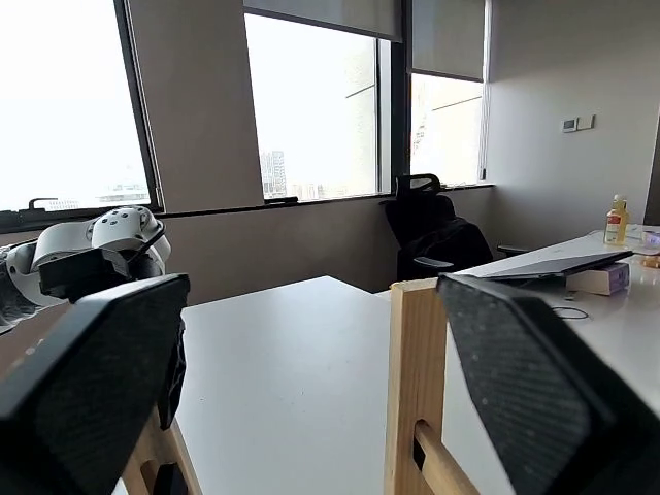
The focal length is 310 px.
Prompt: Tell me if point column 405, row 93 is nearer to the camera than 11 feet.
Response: Yes

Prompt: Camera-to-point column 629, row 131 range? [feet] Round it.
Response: 6

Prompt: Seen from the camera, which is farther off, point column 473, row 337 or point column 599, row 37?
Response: point column 599, row 37

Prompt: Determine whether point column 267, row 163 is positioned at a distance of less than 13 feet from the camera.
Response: Yes

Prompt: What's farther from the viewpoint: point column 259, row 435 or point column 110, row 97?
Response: point column 110, row 97

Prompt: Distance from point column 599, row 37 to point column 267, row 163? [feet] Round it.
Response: 7

